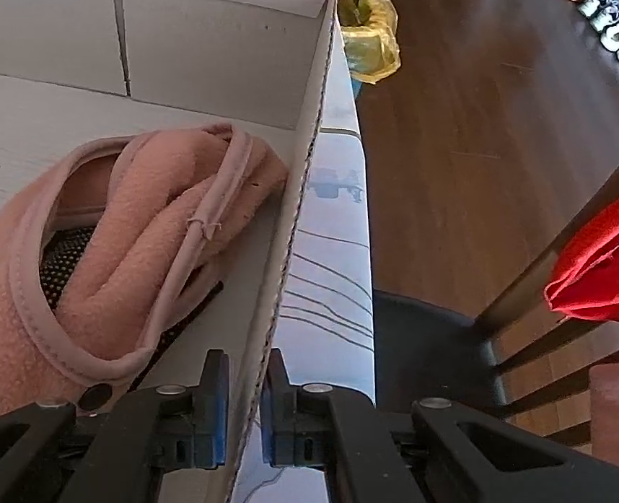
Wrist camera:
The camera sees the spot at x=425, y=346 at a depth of 613 mm.
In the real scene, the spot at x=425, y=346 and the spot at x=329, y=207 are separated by 381 mm, point to point.
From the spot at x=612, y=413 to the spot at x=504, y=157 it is 1069 mm.
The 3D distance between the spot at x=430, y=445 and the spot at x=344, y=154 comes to 234 mm.
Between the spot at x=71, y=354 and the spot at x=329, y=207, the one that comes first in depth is the spot at x=71, y=354.
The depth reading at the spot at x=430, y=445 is 81 mm.
